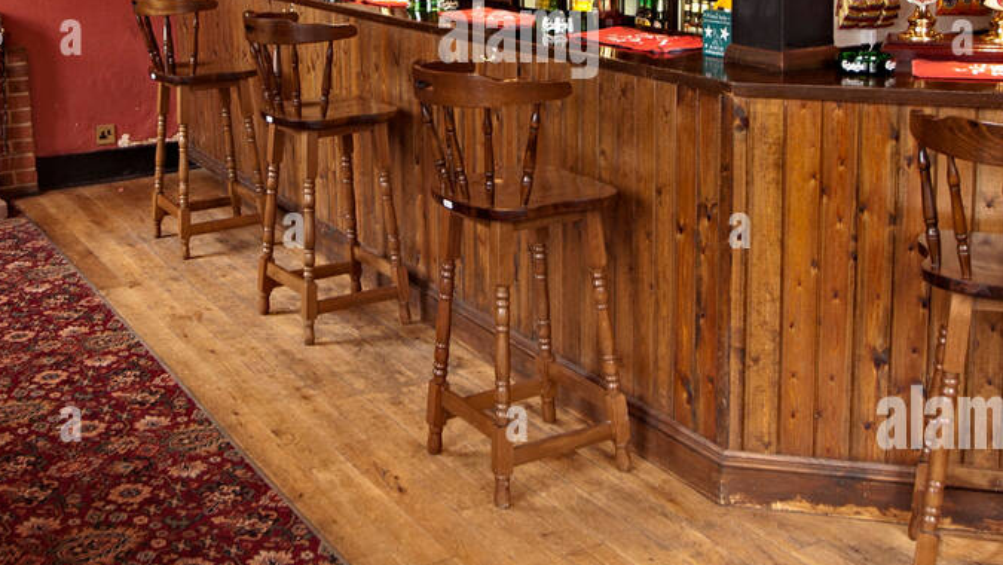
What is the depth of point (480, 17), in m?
5.082
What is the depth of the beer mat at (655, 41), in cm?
435.2
